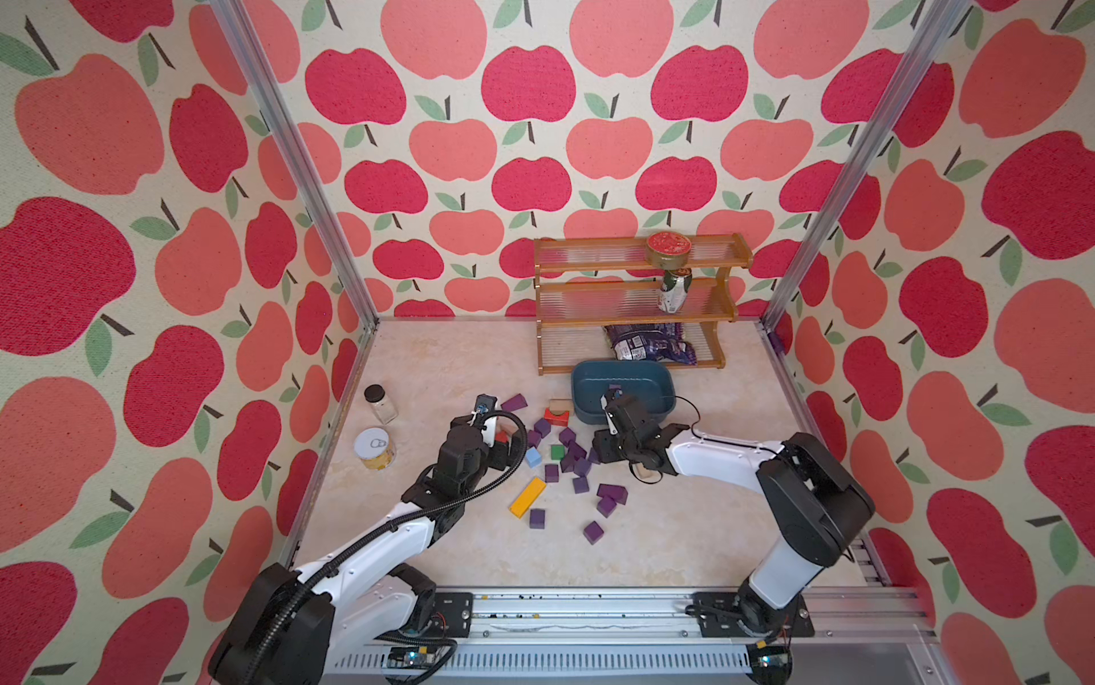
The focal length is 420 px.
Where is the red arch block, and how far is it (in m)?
(562, 420), 0.996 m
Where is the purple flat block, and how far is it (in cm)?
(620, 495), 88.1 cm
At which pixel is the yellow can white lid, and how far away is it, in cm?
(373, 445), 91.3 cm
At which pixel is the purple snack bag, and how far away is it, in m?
(629, 341), 1.089 m
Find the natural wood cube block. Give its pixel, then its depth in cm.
(558, 407), 101.4 cm
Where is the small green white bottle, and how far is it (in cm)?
(674, 287), 96.3 cm
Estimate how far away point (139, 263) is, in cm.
55.1
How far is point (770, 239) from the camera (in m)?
1.074
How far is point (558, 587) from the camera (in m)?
0.785
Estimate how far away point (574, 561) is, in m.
0.821
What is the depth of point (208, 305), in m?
0.671
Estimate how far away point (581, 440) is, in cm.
98.3
